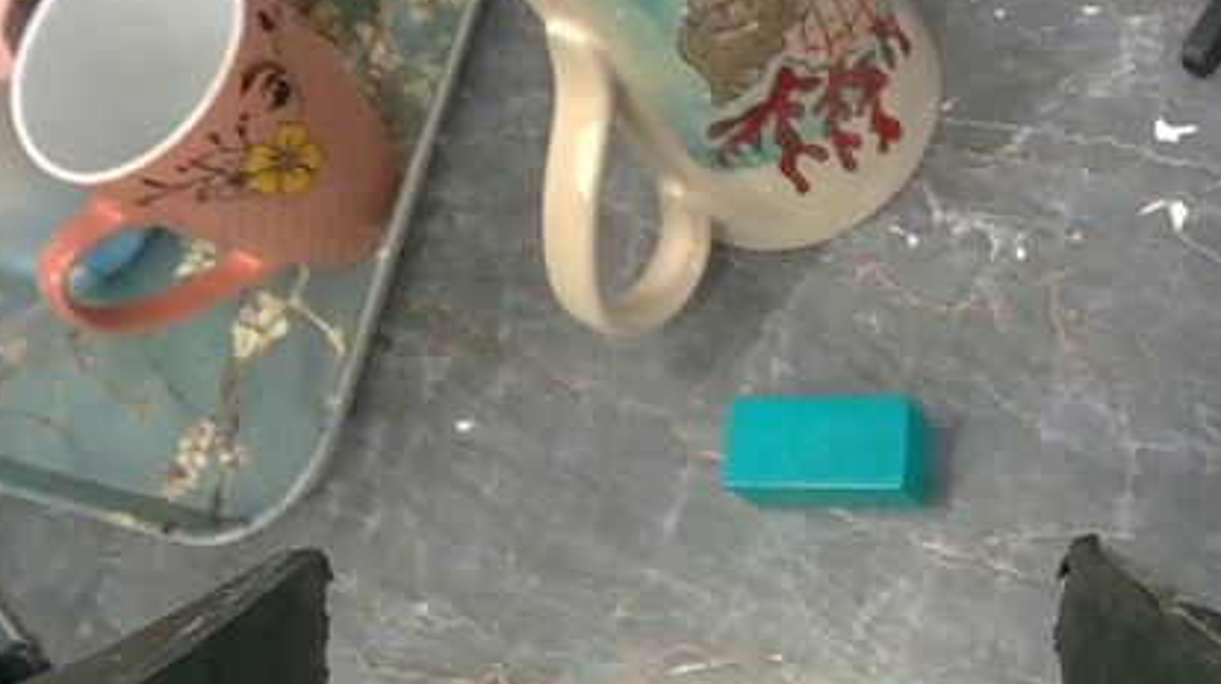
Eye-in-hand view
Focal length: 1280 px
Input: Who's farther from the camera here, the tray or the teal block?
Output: The tray
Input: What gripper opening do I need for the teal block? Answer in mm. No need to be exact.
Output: About 28 millimetres
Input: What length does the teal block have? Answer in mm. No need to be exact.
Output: About 53 millimetres
